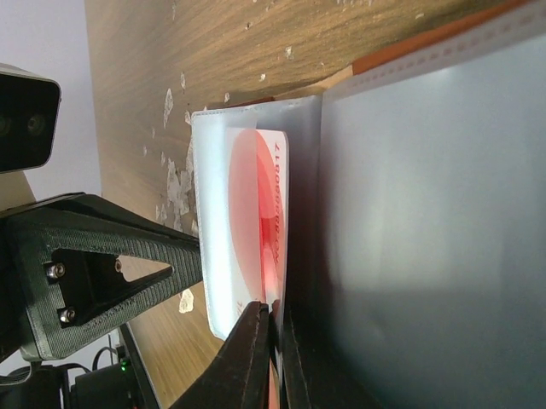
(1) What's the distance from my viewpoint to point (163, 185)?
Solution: 8.9 in
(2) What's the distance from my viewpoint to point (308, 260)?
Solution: 3.8 in
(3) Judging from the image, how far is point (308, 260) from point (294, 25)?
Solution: 2.6 in
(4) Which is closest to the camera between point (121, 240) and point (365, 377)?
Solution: Point (365, 377)
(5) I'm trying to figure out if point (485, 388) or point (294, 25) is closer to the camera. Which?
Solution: Point (485, 388)
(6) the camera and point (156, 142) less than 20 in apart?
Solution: Yep
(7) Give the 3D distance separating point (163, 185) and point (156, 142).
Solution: 1.2 in
